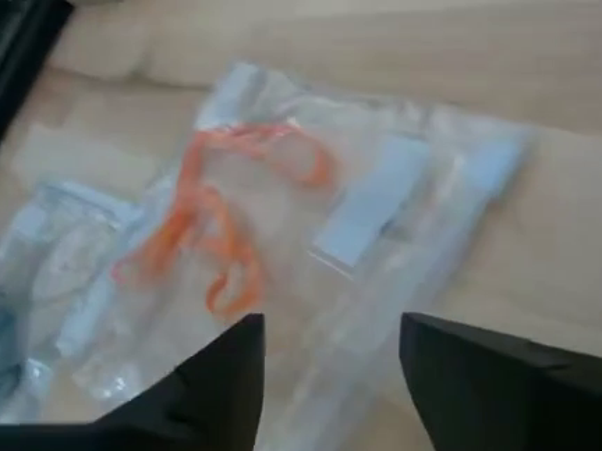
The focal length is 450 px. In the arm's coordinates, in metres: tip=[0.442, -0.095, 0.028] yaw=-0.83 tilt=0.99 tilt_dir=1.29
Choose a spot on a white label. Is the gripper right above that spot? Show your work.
White label: pixel (375, 195)
Where the gripper would land: (392, 352)
Error right in the picture ≈ 0.000 m
Error up in the picture ≈ 0.053 m
Picture right, in the arm's axes = (cos(yaw), sin(yaw)) = (cos(-0.83), sin(-0.83)) = (0.675, -0.738)
Picture up, in the arm's axes = (-sin(yaw), cos(yaw)) = (0.738, 0.675)
Move = error right × picture right + error up × picture up = 0.000 × (0.675, -0.738) + 0.053 × (0.738, 0.675) = (0.039, 0.036) m
New position = tip + move = (0.442, -0.095) + (0.039, 0.036) = (0.481, -0.059) m
Length of the move = √(0.039² + 0.036²) = 0.053 m
Lined up (within 0.02 m)? 0.053 ≥ 0.02, so no
